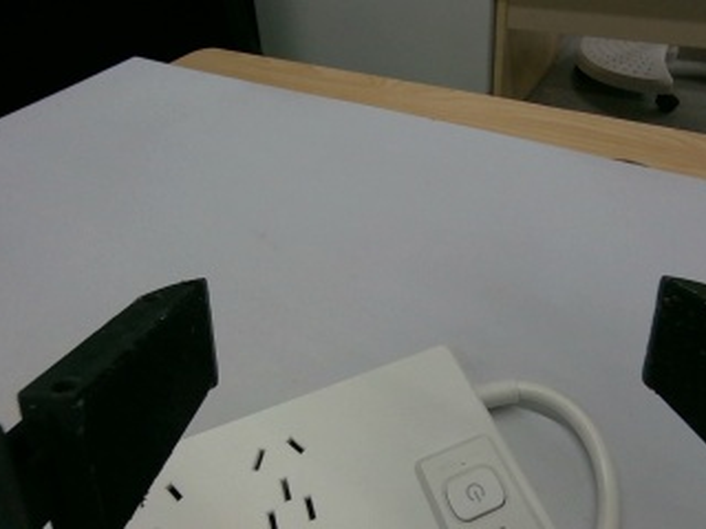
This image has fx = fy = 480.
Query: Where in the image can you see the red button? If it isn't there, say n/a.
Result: n/a
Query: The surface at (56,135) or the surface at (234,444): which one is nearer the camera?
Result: The surface at (234,444), by the look of it.
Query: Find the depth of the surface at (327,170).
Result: Maybe 35.0 cm.
